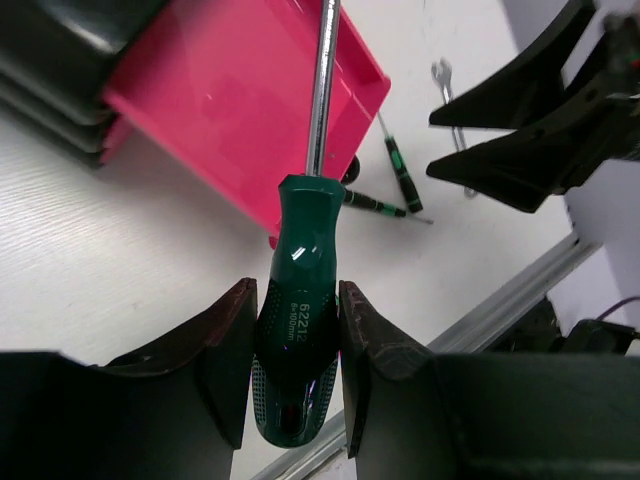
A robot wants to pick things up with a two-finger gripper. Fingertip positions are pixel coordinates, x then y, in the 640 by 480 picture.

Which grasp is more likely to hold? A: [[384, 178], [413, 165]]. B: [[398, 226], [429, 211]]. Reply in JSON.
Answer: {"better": "A", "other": "slips"}

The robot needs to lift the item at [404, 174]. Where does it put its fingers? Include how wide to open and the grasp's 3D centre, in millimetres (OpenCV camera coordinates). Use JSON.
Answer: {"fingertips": [[390, 178], [410, 172]], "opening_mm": 34, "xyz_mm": [109, -85, 484]}

